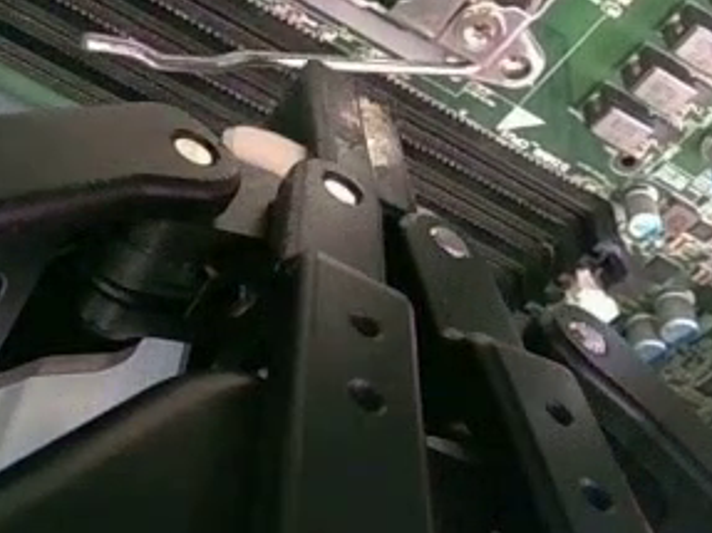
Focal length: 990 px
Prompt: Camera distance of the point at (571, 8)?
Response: 6.9 inches.

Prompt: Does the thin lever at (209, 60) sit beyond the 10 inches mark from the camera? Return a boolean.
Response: False

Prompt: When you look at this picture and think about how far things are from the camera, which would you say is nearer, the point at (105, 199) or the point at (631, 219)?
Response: The point at (105, 199).

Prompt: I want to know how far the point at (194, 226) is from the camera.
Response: 4.3 inches.

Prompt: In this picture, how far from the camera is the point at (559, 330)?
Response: 4.9 inches.

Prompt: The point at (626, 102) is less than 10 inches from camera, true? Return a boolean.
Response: True

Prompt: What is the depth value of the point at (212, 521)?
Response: 3.0 inches.

